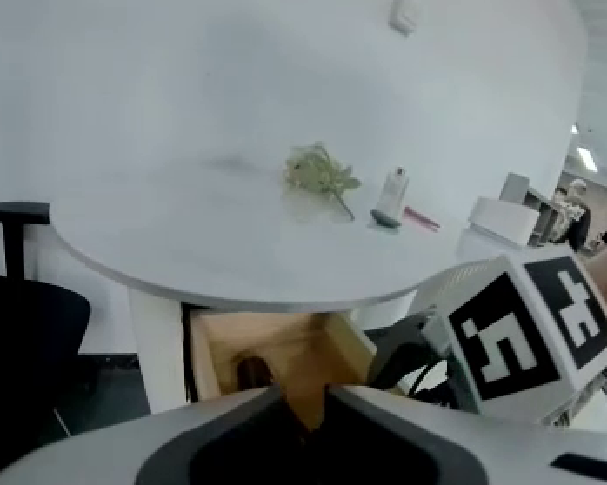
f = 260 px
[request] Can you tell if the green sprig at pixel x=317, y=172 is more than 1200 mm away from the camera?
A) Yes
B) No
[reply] B
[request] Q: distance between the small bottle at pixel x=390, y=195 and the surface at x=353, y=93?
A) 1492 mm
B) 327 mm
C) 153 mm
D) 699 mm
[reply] B
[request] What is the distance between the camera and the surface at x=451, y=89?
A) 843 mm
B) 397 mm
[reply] A
